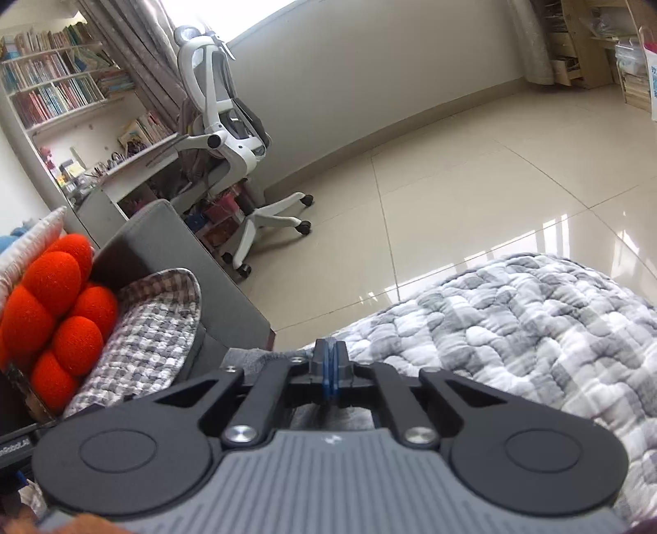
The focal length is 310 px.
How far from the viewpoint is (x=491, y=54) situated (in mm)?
1341

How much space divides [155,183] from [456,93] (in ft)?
6.241

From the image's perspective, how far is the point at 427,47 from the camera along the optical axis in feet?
4.580

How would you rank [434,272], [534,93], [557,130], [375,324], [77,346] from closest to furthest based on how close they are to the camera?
[375,324] → [77,346] → [434,272] → [557,130] → [534,93]

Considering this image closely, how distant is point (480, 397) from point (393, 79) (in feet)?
6.384

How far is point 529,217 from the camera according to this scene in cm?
72.0

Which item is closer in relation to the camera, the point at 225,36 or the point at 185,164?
the point at 185,164

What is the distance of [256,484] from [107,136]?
209.5cm

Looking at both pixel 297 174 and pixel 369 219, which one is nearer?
pixel 369 219

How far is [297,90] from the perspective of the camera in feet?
5.418

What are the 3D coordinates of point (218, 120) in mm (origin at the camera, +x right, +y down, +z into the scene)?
(-439, -595, 1034)

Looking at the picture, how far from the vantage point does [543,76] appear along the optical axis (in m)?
1.198

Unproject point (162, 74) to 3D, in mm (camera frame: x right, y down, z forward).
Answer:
(-1047, -1233, 1385)

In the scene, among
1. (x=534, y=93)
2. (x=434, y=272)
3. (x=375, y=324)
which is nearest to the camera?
(x=375, y=324)

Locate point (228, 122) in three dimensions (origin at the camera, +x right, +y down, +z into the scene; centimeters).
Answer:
(-41.6, -60.9, 108.3)

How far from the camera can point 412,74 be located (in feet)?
5.002

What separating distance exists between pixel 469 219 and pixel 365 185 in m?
0.679

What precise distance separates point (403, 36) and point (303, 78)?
0.673 metres

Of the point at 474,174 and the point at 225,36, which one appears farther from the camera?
the point at 225,36

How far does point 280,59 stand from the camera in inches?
60.05

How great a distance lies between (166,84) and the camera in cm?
143.9

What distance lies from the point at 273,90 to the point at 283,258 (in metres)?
1.155

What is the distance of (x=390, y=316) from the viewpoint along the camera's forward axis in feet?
0.632
